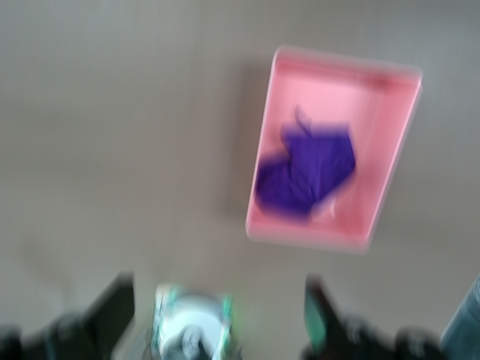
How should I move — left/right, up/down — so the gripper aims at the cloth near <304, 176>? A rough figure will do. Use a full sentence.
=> To point right at the cloth near <304, 176>, I need to shift 13 centimeters to the right and 2 centimeters up.
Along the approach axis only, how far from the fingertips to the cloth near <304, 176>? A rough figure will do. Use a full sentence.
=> The fingertips would draw level with the cloth near <304, 176> after a forward move of 40 centimeters.
